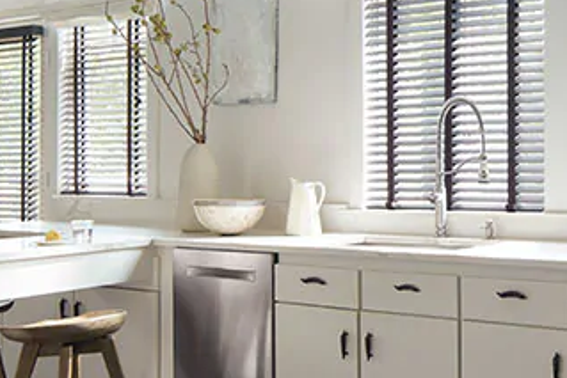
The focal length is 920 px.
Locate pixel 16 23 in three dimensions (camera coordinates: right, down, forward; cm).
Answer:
(-170, -106, 595)

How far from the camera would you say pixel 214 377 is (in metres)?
4.05

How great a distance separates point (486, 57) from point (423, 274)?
1115 mm

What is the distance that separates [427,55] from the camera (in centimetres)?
414

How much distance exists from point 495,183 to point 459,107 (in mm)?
380

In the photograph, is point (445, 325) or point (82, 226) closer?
point (445, 325)

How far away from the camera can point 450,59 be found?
406cm

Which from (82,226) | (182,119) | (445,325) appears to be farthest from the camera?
(182,119)

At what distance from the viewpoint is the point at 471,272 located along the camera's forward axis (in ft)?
10.9

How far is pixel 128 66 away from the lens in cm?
531

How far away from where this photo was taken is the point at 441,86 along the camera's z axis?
411 cm

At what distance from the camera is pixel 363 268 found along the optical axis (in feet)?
11.8

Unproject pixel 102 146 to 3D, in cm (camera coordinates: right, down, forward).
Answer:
(-107, -25, 550)

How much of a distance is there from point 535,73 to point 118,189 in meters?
2.64

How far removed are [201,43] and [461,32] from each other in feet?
4.95

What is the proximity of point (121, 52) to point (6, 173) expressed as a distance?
1.34 metres

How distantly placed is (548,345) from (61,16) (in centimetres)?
361

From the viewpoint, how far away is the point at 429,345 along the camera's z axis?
344 cm

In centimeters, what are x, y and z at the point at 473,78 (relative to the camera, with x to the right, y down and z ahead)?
(84, -49, 401)

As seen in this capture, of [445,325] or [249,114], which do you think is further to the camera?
[249,114]

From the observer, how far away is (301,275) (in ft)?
12.4

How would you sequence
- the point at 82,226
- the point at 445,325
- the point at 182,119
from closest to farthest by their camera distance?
1. the point at 445,325
2. the point at 82,226
3. the point at 182,119

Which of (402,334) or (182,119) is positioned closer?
(402,334)
